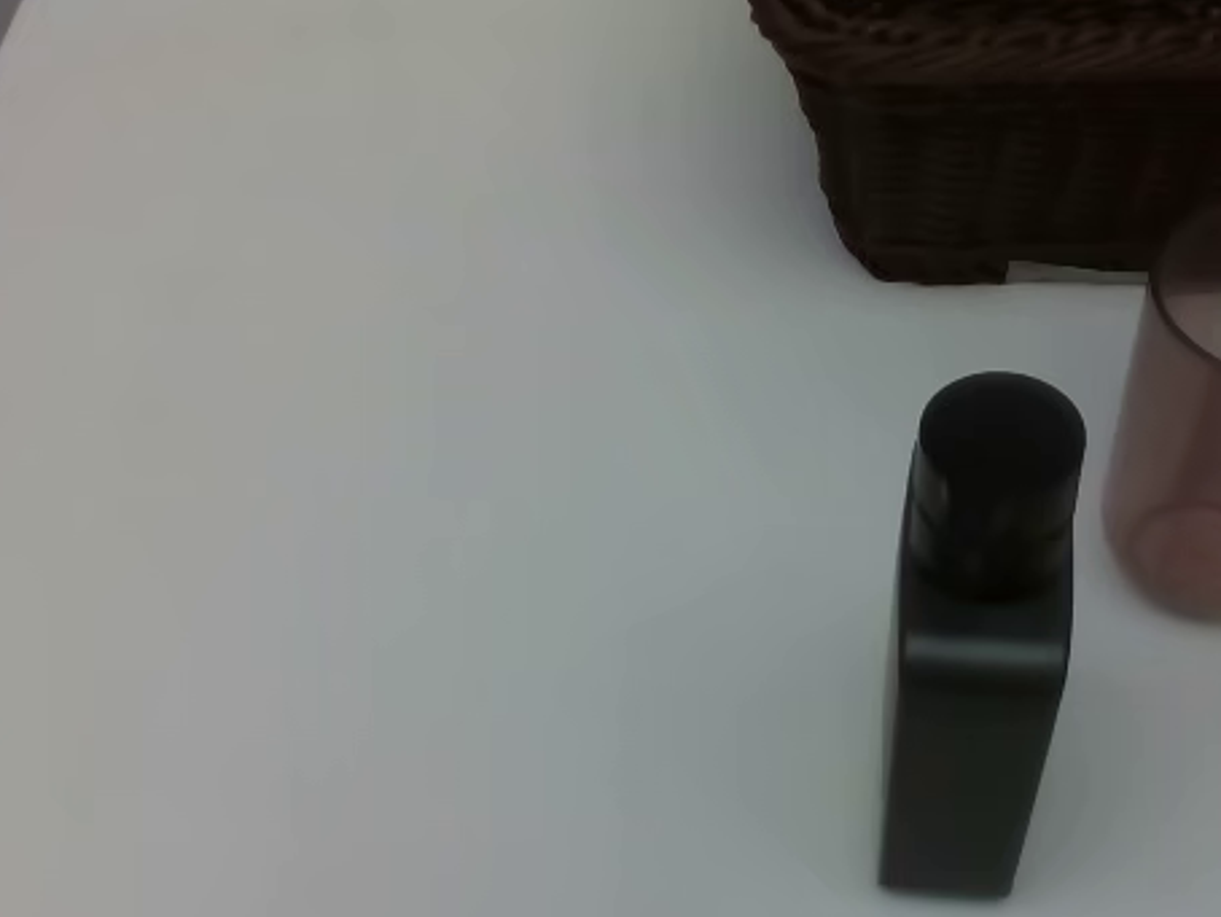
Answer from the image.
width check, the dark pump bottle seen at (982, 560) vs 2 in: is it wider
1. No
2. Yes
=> 1. No
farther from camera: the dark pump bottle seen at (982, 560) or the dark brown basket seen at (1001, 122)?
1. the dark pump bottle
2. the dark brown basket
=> 2. the dark brown basket
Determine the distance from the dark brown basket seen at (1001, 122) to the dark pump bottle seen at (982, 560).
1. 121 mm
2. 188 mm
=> 2. 188 mm
